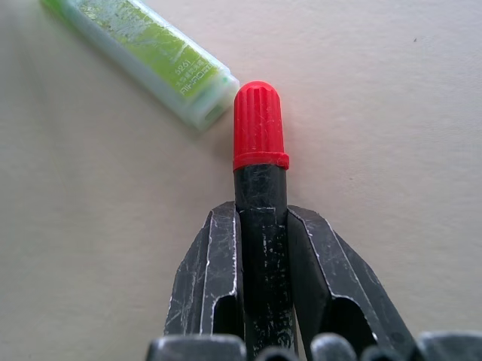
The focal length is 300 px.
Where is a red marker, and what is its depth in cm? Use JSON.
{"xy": [260, 127], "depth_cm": 9.3}
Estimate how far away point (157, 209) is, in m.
0.107
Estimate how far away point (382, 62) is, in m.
0.115
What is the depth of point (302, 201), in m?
0.104
